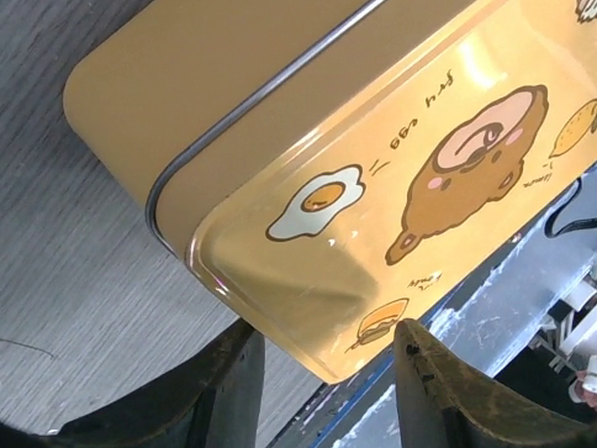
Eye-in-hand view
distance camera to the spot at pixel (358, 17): 3.7 inches.
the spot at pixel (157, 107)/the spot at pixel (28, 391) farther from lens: The spot at pixel (28, 391).
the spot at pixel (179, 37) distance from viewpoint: 4.2 inches.
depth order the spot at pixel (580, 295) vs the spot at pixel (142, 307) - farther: The spot at pixel (580, 295).
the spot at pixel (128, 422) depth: 2.8 inches.
